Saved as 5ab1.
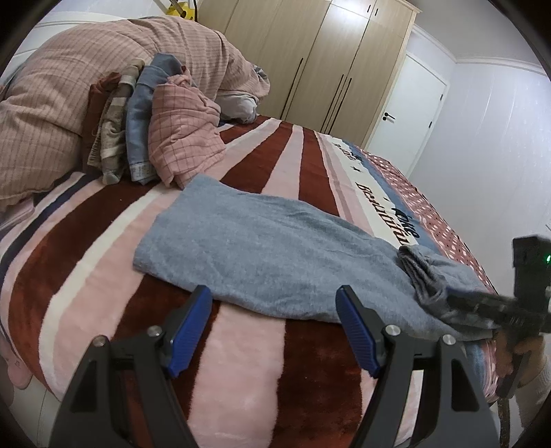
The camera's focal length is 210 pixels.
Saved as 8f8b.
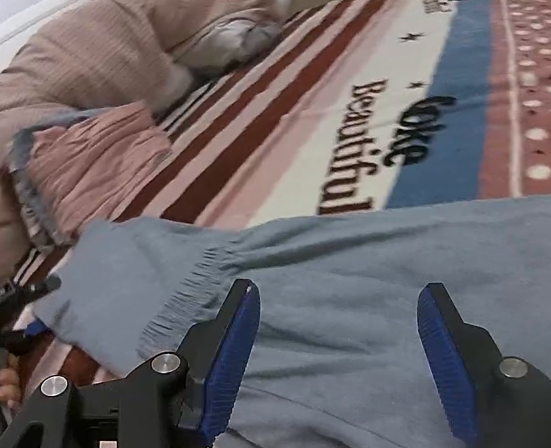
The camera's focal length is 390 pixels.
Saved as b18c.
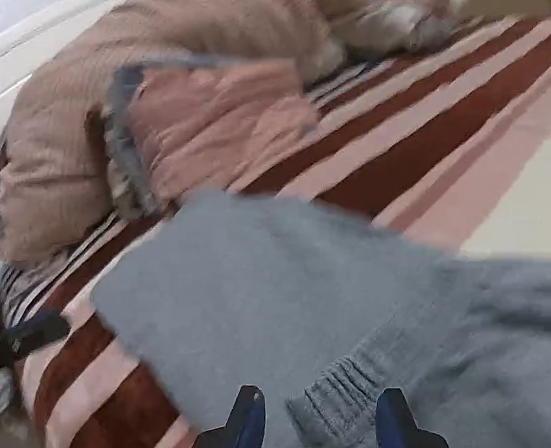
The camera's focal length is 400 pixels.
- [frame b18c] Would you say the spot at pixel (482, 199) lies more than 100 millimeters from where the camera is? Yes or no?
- yes
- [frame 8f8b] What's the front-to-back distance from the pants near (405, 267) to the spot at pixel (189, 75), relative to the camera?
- 759 millimeters
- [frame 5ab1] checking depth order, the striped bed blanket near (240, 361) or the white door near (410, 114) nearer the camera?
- the striped bed blanket
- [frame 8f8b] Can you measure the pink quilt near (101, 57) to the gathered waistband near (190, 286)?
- 691 millimeters
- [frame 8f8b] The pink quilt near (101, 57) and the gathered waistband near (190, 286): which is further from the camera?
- the pink quilt
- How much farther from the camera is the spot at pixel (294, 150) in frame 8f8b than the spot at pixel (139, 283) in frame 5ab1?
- 317 millimeters
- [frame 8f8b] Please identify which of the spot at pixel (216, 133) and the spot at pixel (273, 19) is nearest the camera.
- the spot at pixel (216, 133)
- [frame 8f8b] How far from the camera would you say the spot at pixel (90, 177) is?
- 591 millimeters
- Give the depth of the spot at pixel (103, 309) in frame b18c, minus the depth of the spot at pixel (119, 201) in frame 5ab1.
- 134 millimeters
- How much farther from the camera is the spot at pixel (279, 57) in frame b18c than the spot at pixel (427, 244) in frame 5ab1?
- 344 millimeters
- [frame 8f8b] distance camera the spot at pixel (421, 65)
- 498 millimeters
